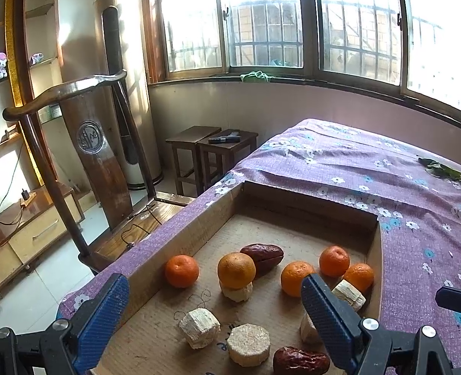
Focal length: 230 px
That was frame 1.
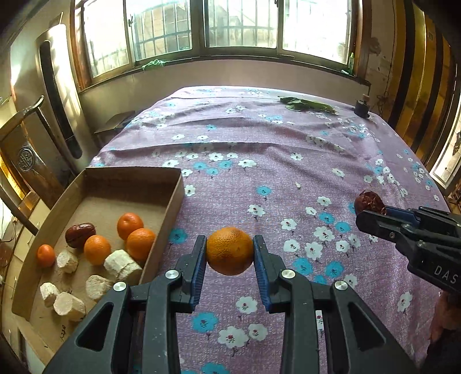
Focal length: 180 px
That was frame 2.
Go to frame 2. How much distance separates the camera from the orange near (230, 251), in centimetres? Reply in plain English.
Maybe 10.3 centimetres.
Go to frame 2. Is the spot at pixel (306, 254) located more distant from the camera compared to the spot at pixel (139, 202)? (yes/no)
No
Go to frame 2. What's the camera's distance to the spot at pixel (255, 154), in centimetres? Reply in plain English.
Its depth is about 30.1 centimetres.
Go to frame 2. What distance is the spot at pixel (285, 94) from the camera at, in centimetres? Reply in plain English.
56.6 centimetres.
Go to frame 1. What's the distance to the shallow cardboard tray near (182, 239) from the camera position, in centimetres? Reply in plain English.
Around 24.0 centimetres.
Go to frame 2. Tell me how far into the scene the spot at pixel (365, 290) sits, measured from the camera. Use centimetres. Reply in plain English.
The depth is 13.6 centimetres.
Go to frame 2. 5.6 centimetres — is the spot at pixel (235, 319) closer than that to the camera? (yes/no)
No
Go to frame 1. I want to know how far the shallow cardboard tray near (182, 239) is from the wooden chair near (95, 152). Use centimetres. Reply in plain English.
The distance is about 55.7 centimetres.
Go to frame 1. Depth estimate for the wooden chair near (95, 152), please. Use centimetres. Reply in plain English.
Maybe 62.6 centimetres.
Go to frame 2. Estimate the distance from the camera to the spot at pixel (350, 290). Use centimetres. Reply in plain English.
5.8 centimetres from the camera.
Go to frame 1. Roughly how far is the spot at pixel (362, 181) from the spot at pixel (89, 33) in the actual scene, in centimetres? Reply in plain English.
Close to 205.5 centimetres.
